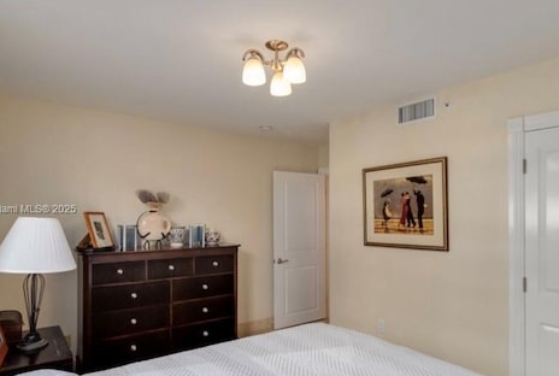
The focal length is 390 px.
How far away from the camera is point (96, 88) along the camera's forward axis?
3.12 m

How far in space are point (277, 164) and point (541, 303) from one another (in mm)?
3265

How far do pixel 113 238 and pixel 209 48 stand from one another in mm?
2163

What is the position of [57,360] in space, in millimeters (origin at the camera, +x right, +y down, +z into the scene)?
(-1161, 912, 2101)

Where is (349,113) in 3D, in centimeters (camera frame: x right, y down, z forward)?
(67, -69, 371)

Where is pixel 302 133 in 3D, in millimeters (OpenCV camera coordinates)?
(281, -624, 4538)

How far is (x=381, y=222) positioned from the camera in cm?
345

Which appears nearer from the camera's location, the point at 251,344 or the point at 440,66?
the point at 251,344

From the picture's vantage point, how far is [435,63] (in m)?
2.48

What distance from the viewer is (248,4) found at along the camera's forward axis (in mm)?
1857

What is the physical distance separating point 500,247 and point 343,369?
4.97 feet

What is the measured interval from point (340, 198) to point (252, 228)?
1.26 metres

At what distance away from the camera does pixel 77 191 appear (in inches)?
144

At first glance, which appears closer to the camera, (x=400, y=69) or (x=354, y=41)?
(x=354, y=41)

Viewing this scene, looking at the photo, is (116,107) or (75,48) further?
(116,107)

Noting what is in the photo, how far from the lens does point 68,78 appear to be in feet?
9.59

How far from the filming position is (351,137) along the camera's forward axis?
12.5ft

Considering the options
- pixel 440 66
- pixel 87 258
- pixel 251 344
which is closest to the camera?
pixel 251 344

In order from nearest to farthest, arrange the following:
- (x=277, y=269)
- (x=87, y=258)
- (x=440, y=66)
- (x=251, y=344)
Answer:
(x=251, y=344)
(x=440, y=66)
(x=87, y=258)
(x=277, y=269)

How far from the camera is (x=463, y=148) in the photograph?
2.84 m

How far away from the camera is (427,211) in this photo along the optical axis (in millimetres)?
3060

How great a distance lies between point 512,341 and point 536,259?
573mm

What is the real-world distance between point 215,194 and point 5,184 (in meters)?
1.84
